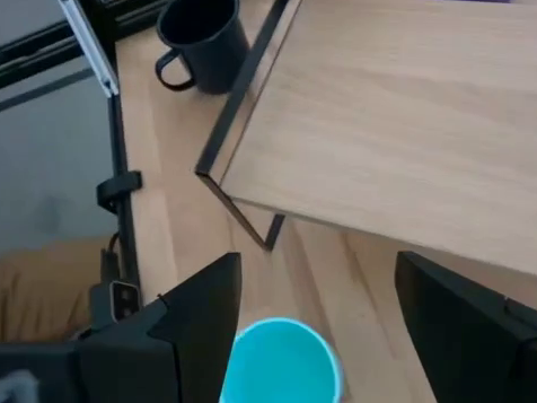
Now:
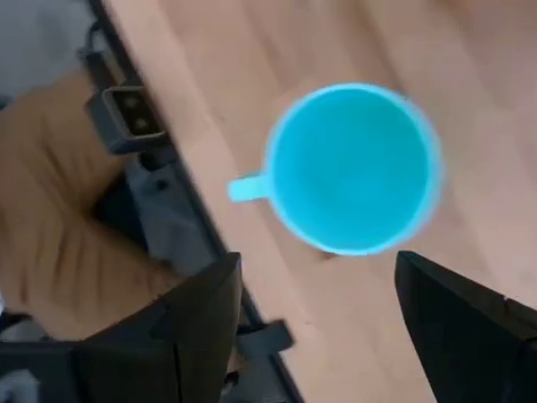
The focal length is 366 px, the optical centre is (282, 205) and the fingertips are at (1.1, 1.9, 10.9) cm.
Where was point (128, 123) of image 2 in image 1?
[115, 308]
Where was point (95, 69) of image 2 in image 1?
[110, 265]
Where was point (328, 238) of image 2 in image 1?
out of view
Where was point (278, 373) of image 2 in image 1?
out of view
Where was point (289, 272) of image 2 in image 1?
out of view
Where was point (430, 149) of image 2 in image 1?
[335, 377]
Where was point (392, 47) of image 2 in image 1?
[324, 300]
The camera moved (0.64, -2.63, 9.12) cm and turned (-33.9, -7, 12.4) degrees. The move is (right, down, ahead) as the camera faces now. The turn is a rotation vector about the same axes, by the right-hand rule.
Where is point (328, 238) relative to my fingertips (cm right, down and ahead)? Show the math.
Match in image 1: out of view, so can't triangulate
Depth ≈ 19.8 cm
Right of the camera = (x - centre x) · depth / focal length = (328 - 282) · 19.8 / 366 = 2.5 cm
Down from the camera = (y - centre y) · depth / focal length = (238 - 205) · 19.8 / 366 = 1.8 cm
Offset = (right, down, depth) - fingertips = (2.5, 1.8, 19.8) - (1.1, 1.9, 10.9) = (1.4, -0.1, 8.9) cm
Would the fingertips close on that exact spot? no
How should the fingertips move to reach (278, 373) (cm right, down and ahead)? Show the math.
Match in image 1: out of view, so can't triangulate
Depth ≈ 33.5 cm
Right of the camera = (x - centre x) · depth / focal length = (278 - 282) · 33.5 / 366 = -0.4 cm
Down from the camera = (y - centre y) · depth / focal length = (373 - 205) · 33.5 / 366 = 15.4 cm
Offset = (right, down, depth) - fingertips = (-0.4, 15.4, 33.5) - (1.1, 1.9, 10.9) = (-1.5, 13.5, 22.6) cm
Would the fingertips close on that exact spot? no
